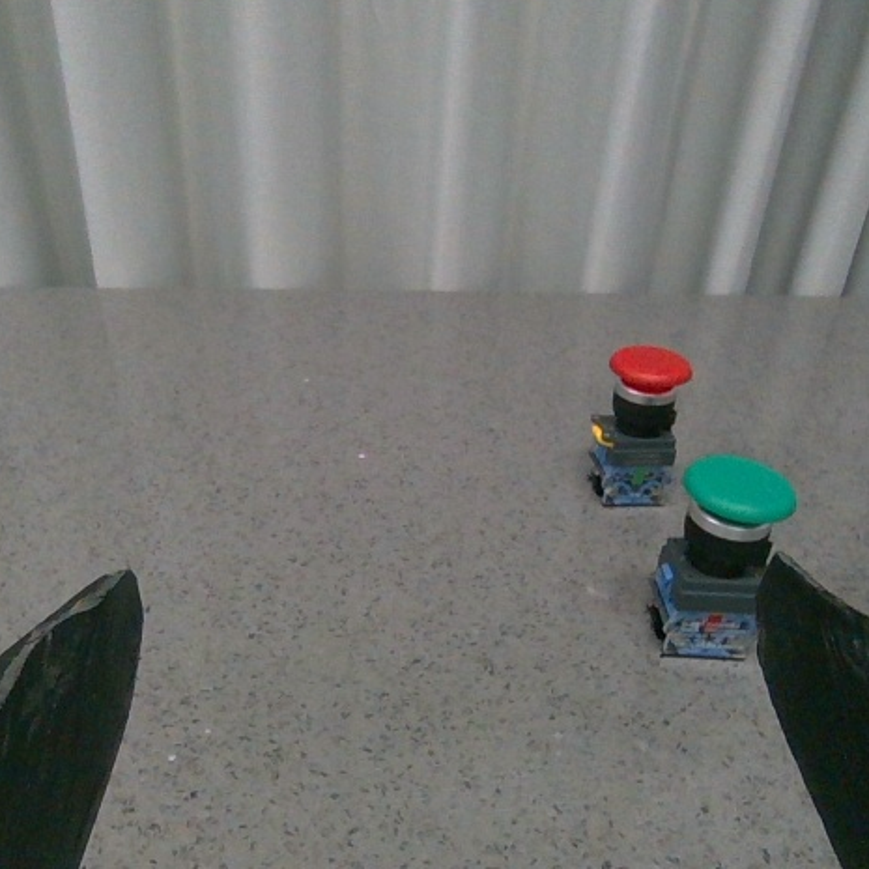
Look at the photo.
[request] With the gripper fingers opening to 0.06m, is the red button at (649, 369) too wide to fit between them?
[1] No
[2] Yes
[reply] 1
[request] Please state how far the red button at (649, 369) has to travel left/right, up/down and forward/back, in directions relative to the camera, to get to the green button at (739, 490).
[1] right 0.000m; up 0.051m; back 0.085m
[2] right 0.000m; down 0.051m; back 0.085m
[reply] 2
